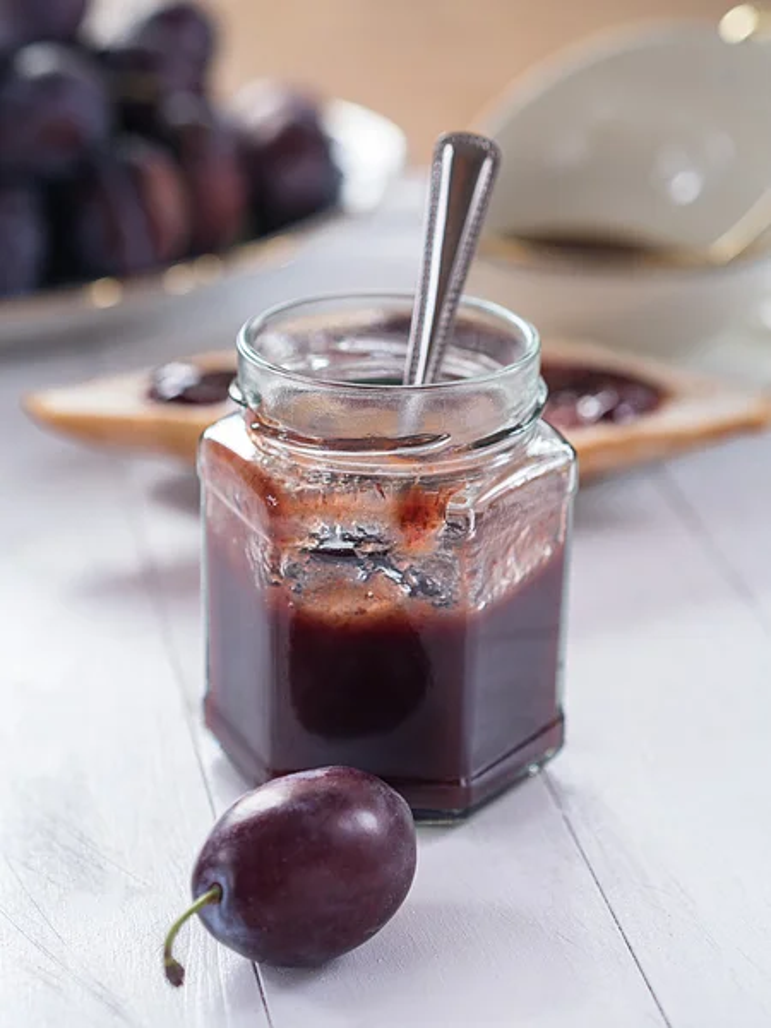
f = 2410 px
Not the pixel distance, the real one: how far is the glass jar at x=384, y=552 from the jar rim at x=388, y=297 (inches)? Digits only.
2.5
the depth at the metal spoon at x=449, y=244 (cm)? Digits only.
44.4
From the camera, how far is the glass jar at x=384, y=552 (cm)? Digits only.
41.9
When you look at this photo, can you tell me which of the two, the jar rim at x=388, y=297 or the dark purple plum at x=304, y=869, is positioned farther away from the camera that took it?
jar rim
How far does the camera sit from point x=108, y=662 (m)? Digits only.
0.495
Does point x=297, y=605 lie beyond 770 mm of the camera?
no
